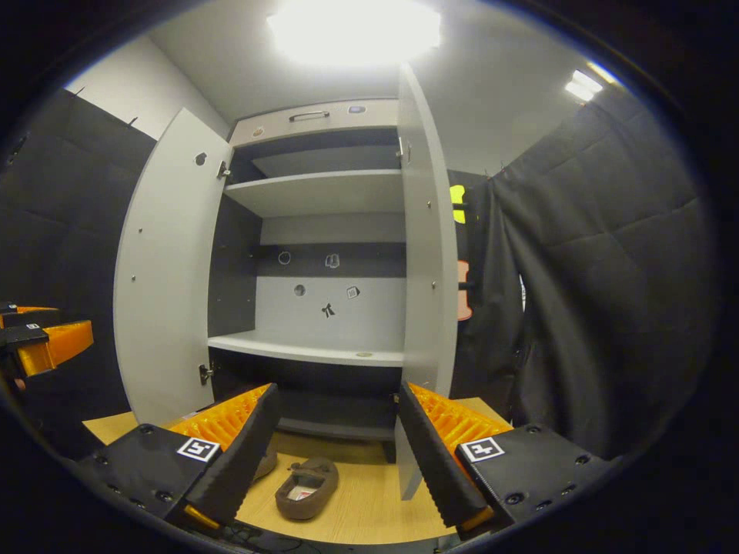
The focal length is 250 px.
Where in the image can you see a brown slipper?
(306, 487)

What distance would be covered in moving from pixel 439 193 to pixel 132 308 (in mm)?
503

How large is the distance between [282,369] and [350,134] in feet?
2.709

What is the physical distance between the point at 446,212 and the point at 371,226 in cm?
57.7

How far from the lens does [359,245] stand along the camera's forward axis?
77.7cm

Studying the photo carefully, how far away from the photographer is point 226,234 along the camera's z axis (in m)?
0.583

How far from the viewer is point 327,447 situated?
1.550 feet

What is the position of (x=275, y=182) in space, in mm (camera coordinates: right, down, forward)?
(-225, -268, 539)

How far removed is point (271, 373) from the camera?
0.724 m

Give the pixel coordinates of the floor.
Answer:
(347, 515)

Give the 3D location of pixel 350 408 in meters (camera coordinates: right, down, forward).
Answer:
(-0.037, 0.365, 0.526)

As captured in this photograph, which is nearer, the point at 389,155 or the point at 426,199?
the point at 426,199

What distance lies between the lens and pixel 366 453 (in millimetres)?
454

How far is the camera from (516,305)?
3.324 feet

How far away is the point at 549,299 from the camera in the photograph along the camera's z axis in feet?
2.665

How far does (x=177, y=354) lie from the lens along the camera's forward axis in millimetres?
373

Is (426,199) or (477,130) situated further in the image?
(477,130)

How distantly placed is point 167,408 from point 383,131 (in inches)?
35.26

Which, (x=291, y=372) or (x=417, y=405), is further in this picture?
(x=291, y=372)

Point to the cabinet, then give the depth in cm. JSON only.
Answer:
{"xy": [309, 231], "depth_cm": 79.4}
